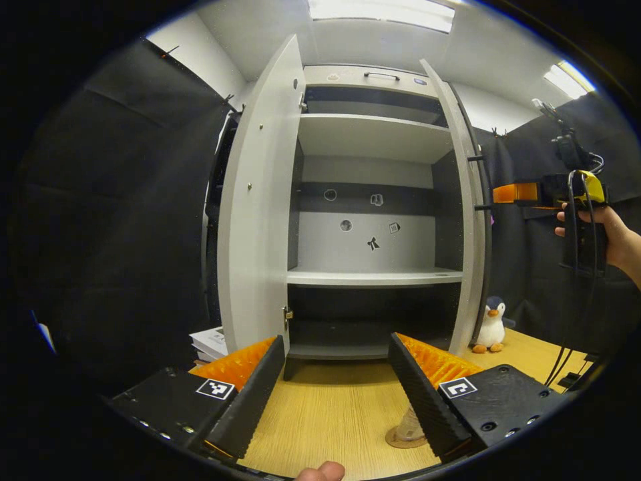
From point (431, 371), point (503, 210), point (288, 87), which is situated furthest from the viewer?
point (503, 210)

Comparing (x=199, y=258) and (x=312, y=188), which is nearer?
(x=312, y=188)

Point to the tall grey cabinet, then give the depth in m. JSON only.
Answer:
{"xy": [372, 200], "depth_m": 0.687}

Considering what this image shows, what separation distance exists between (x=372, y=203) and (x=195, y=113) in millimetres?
1017

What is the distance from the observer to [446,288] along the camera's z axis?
0.56m

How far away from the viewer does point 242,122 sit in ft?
0.63

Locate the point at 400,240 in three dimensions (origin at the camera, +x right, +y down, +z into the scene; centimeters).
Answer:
(26.9, 0.1, 68.5)

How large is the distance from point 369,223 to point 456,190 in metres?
0.31

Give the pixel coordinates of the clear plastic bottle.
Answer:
(410, 425)

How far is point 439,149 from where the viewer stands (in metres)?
0.54

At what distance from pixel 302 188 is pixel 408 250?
0.43 metres

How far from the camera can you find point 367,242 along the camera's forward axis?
69.1cm

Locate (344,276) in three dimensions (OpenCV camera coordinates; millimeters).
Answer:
(52, 90, 463)

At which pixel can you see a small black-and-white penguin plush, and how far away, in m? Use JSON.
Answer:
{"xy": [493, 325], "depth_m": 0.480}

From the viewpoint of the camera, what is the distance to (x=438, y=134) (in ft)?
1.51

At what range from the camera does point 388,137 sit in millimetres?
526

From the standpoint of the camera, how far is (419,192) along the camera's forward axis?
678 mm

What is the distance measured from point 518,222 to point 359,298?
100.9cm

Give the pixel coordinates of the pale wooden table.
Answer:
(338,415)

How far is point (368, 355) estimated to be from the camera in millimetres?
405

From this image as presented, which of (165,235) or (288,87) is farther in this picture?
(165,235)
